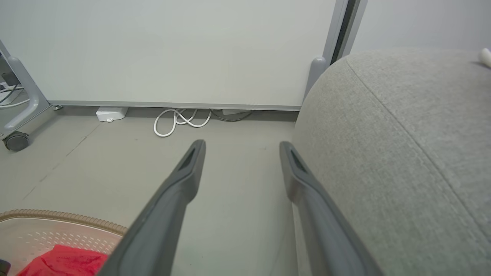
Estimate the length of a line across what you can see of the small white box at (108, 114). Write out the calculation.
Physical span ≈ 10.0 cm
Edge pixels: (96, 114), (125, 114)
Span in the image = 125 - 96 = 29 px
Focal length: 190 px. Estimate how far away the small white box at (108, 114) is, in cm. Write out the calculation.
Depth = focal length · physical span / span in the image = 190 · 10.0 / 29 = 65.5 cm
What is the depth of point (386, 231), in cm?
11.2
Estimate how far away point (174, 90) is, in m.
0.61
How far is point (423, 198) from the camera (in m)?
0.10
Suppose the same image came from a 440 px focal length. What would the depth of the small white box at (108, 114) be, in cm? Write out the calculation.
Depth = focal length · physical span / span in the image = 440 · 10.0 / 29 = 151.7 cm
